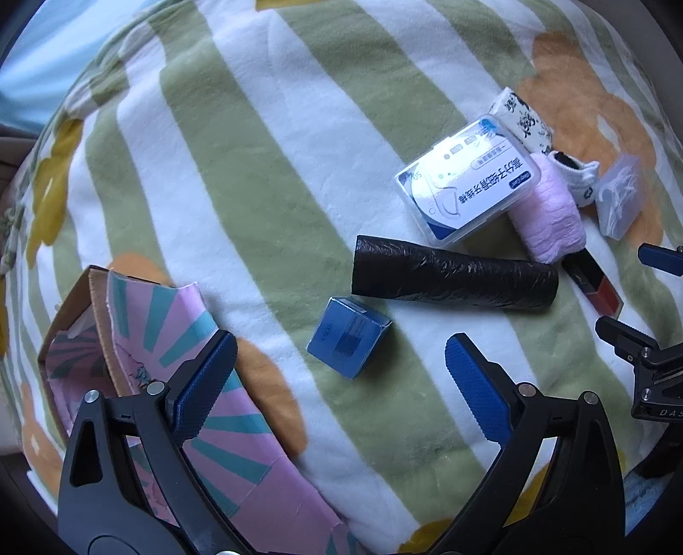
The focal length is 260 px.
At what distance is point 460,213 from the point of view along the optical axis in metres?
0.14

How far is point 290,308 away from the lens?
0.19 metres

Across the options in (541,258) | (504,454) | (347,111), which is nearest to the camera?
(504,454)

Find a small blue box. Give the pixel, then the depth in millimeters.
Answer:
(348, 343), 144 millimeters

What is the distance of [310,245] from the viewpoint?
0.19 metres

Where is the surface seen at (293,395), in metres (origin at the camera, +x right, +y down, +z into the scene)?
(-0.036, 0.097, 0.178)

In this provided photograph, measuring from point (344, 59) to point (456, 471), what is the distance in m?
0.38

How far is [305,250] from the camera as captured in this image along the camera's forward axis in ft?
0.62

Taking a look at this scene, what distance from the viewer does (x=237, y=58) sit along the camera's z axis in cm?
19.8

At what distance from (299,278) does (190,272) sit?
0.311 ft

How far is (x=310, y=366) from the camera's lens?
7.08 inches

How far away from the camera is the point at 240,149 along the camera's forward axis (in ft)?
0.65

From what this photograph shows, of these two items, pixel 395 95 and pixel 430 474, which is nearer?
pixel 430 474

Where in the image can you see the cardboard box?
(86, 325)

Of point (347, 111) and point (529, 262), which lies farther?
point (347, 111)

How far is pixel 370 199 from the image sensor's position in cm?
19.0

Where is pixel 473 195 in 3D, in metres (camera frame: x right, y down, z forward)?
(0.078, -0.041, 0.139)

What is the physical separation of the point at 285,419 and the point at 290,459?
0.04 meters

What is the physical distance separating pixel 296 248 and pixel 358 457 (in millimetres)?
169
